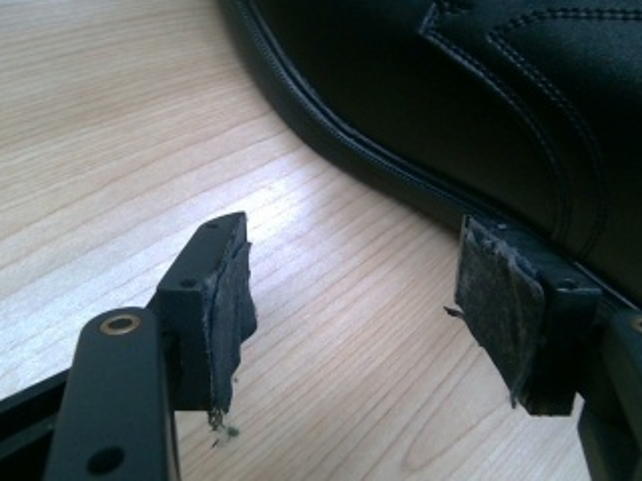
- In this picture, how far from the camera is point (91, 247)?
- 5.1 inches.
- In this picture, how far from the camera is point (576, 139)?
- 4.7 inches.
- In this picture, how far from the camera is point (394, 193)?
- 6.5 inches.
- In this picture, how far from the camera is point (111, 159)?
- 5.6 inches.
- In this picture, how far from the camera is point (568, 339)?
- 2.6 inches.
- In this picture, how far from the camera is point (79, 77)?
- 5.9 inches.
- distance from camera to point (255, 27)?
- 6.3 inches.
